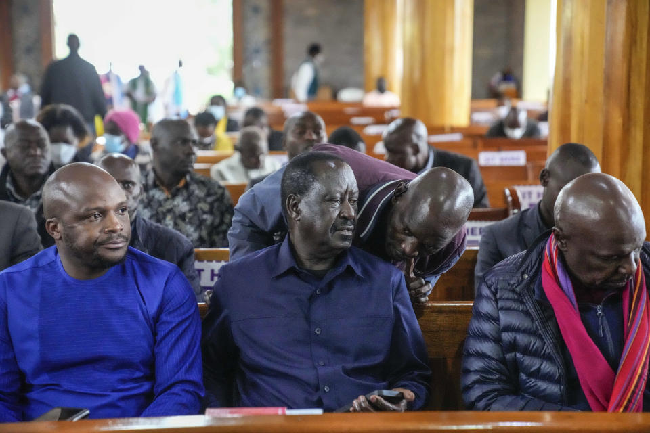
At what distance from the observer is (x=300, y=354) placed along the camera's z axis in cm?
231

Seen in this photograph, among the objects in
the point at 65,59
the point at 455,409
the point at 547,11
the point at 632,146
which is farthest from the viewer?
the point at 547,11

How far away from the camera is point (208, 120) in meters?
8.48

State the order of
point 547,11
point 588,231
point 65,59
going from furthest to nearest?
point 547,11
point 65,59
point 588,231

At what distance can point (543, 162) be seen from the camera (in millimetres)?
6699

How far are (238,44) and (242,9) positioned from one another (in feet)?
2.83

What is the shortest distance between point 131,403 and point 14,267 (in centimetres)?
56

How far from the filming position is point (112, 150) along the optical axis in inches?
260

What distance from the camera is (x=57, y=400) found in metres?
2.20

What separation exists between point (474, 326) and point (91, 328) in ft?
3.79

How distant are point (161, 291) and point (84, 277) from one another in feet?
0.79

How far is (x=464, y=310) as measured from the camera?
2621 mm

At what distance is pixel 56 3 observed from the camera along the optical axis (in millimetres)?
18203

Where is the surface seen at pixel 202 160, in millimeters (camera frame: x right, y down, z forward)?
(-1172, -539, 7141)

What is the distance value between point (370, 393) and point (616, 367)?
72cm

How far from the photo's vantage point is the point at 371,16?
53.4 ft

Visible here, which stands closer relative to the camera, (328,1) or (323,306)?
(323,306)

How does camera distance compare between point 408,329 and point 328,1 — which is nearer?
point 408,329

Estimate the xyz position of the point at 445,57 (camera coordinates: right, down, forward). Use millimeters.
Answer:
(1547, -2033, 9586)

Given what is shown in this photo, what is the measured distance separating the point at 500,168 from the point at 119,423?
5430 mm

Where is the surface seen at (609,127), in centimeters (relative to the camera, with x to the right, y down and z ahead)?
(148, -46, 390)

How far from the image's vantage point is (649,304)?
7.09 feet

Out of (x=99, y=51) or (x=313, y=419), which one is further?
(x=99, y=51)
